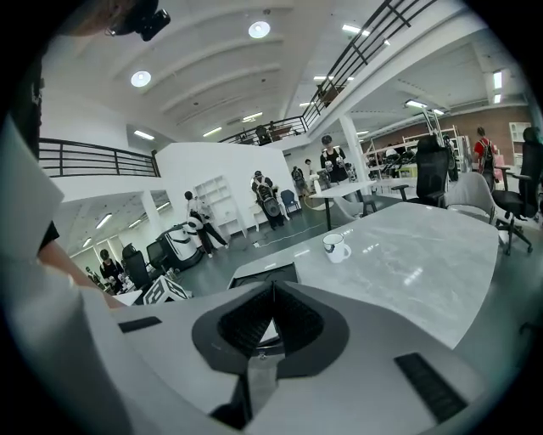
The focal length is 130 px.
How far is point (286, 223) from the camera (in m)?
3.522
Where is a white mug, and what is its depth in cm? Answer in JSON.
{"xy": [337, 247], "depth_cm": 42.7}
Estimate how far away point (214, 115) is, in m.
5.526
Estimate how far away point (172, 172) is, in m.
3.340
